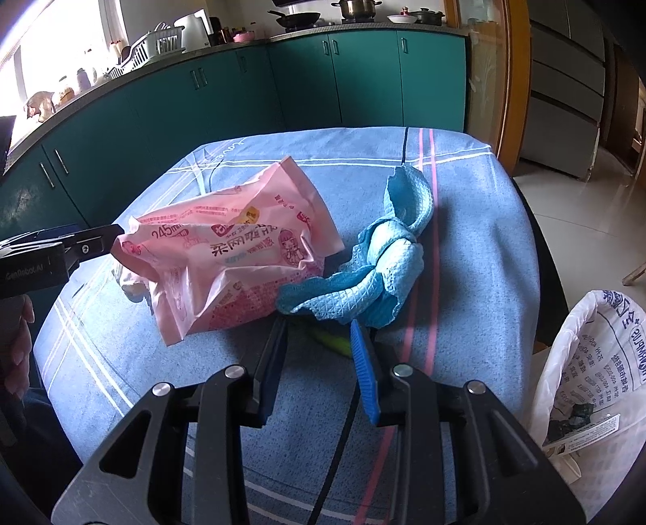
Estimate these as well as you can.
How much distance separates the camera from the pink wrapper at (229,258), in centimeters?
12.1
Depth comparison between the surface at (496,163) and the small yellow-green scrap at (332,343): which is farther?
surface at (496,163)
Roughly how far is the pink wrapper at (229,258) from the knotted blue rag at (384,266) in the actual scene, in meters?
0.082
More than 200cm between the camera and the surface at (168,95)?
no
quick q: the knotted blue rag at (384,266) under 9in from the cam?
yes
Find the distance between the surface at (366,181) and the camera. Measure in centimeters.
23.7
